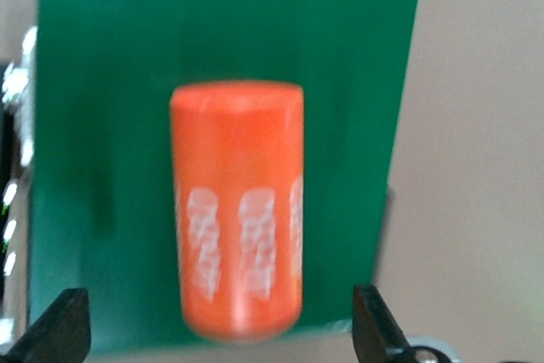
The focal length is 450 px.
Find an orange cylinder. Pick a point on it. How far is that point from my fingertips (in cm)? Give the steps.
Where the fingertips would meet: pixel (223, 296), depth ≈ 16.4 cm
Orange cylinder: pixel (237, 208), depth ≈ 14.4 cm
Forward = object depth - fingertip depth = 14.4 - 16.4 = -2.0 cm
Right of the fingertips ≈ 0.6 cm
Down from the fingertips ≈ -3.6 cm
Total distance = √(forward² + right² + down²) = √((-2.0)² + 0.6² + (-3.6)²) = 4.2 cm
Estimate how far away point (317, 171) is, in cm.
19.0
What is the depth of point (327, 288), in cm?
20.6
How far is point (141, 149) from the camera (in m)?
0.17
